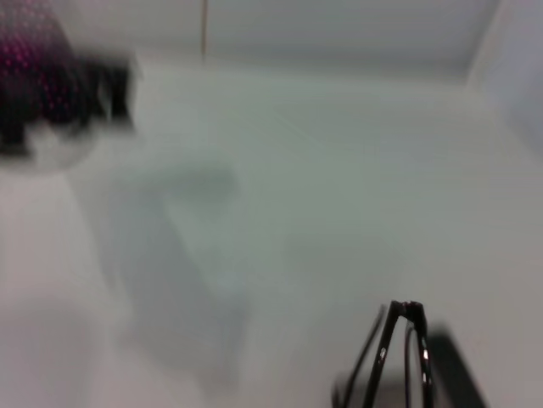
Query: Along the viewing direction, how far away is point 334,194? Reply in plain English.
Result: From the viewpoint of this photo, point 334,194 is 519 millimetres away.
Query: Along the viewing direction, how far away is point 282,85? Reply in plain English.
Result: From the viewpoint of this photo, point 282,85 is 687 millimetres away.
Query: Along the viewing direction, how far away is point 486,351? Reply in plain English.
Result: From the viewpoint of this photo, point 486,351 is 397 millimetres away.
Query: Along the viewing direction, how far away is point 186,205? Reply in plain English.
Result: From the viewpoint of this photo, point 186,205 is 463 millimetres away.
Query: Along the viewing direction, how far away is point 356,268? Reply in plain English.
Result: From the viewpoint of this photo, point 356,268 is 439 millimetres away.
